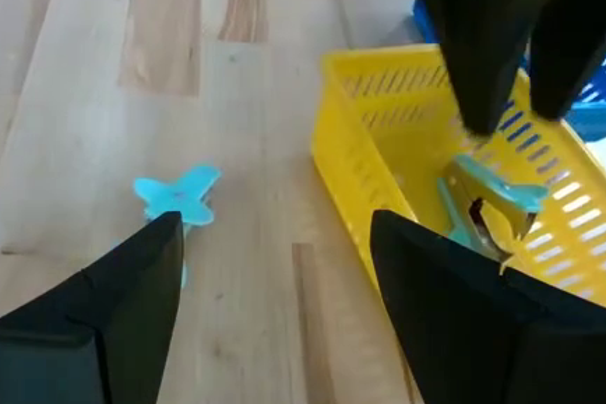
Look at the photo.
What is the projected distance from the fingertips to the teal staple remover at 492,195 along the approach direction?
9.7 centimetres
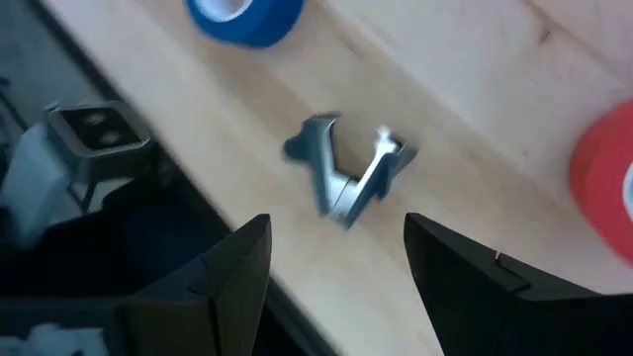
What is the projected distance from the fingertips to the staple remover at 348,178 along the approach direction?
4.1 centimetres
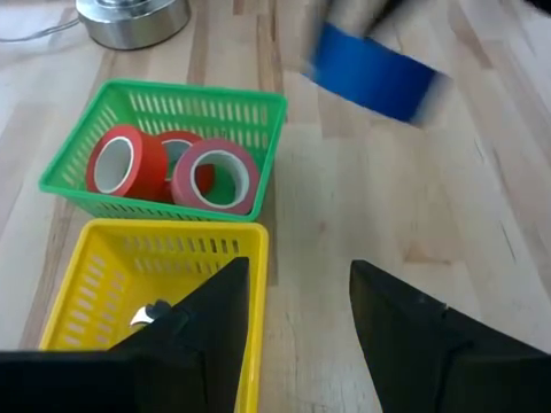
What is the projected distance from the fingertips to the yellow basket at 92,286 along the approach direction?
10.0 centimetres
